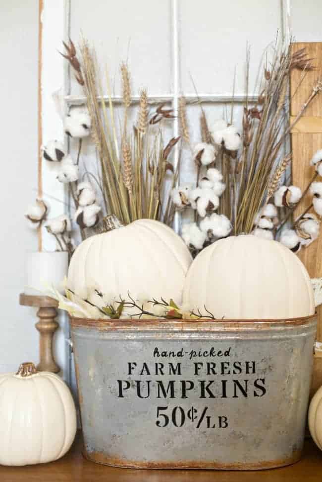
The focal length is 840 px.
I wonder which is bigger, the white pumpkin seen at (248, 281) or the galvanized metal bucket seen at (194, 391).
the galvanized metal bucket
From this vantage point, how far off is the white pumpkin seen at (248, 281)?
1.40 m
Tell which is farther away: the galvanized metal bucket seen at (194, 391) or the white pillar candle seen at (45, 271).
the white pillar candle
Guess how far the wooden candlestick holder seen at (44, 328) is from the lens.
1.64 m
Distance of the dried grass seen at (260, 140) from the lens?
1.67 m
